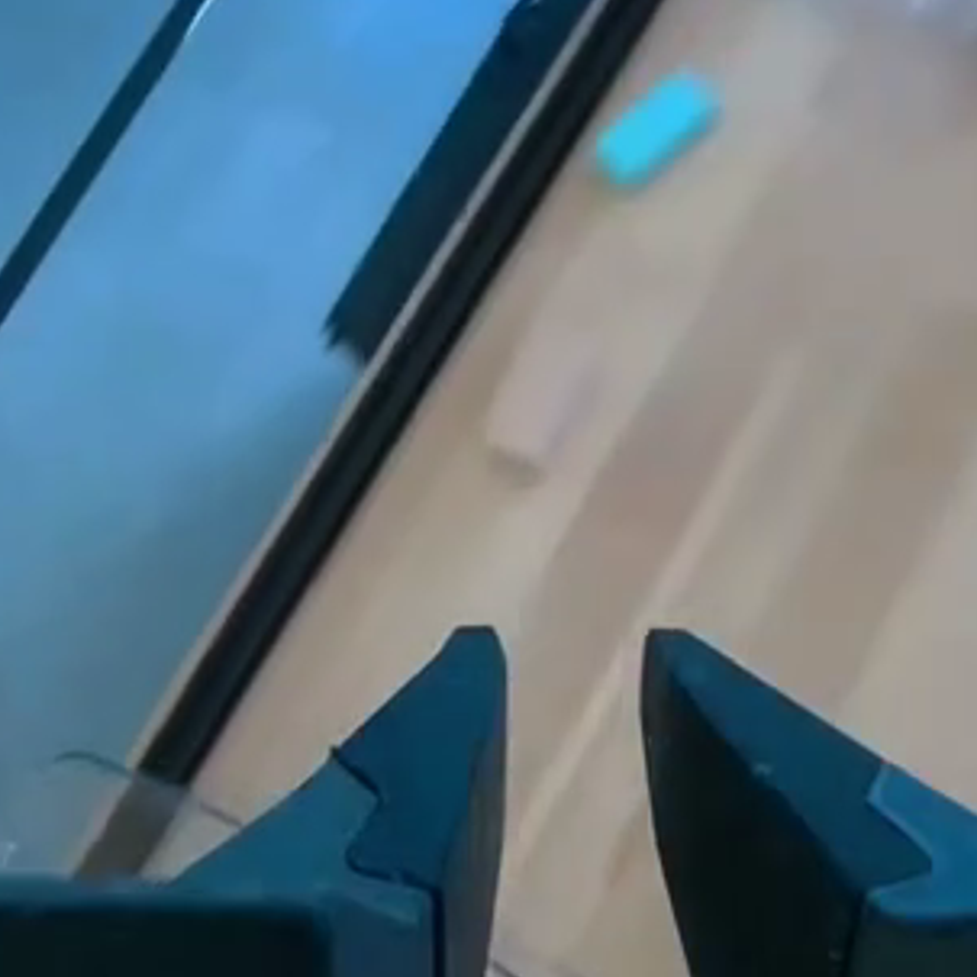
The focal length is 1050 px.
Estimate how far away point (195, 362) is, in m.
1.443
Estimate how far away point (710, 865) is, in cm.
8.2
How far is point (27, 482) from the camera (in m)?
1.455
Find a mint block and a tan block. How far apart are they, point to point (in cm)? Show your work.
Mint block: pixel (656, 133), depth ≈ 50.6 cm
Tan block: pixel (546, 401), depth ≈ 46.4 cm
Gap in the image plane ≈ 14.6 cm
Depth gap = 50.6 - 46.4 = 4.2 cm
Straight-line distance = √(gap in the image plane² + depth gap²) = √(14.6² + 4.2²) = 15.2 cm
